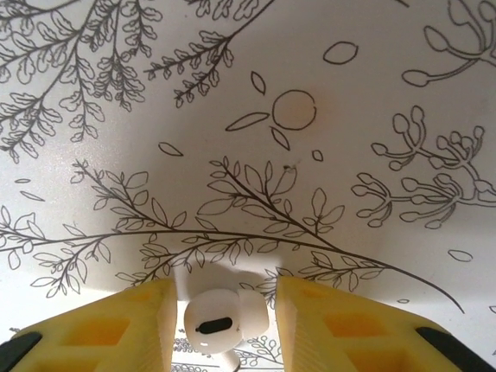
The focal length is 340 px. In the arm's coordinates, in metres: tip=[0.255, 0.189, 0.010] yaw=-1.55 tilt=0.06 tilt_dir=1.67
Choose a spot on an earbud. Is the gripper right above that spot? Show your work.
Earbud: pixel (224, 317)
Where the gripper would land: (226, 292)
Offset right in the picture ≈ 0.000 m
Offset up in the picture ≈ 0.001 m
Picture right, in the arm's axes = (cos(yaw), sin(yaw)) = (cos(-1.55), sin(-1.55)) = (0.021, -1.000)
Picture up, in the arm's axes = (-sin(yaw), cos(yaw)) = (1.000, 0.021)
Move = offset right · picture right + offset up · picture up = 0.000 · (0.021, -1.000) + 0.001 · (1.000, 0.021) = (0.001, 0.000) m
Target = tip + move = (0.255, 0.189) + (0.001, 0.000) = (0.256, 0.189) m
Distance to move = √(0.001² + 0.000²) = 0.001 m
Lined up (within 0.02 m)? 0.001 < 0.02, so yes
